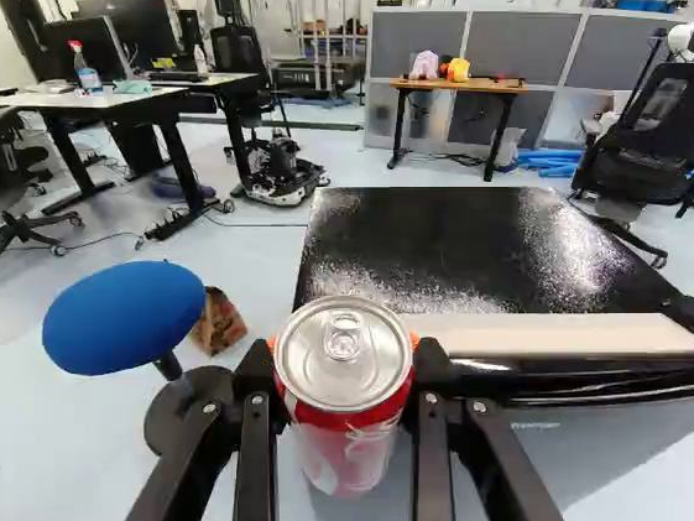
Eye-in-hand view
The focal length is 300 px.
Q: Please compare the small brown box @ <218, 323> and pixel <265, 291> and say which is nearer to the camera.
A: small brown box @ <218, 323>
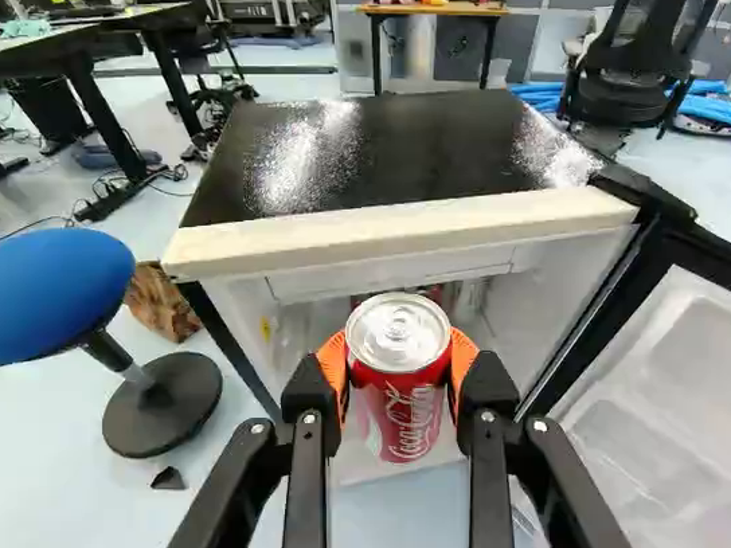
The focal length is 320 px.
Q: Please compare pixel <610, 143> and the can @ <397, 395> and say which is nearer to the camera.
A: can @ <397, 395>
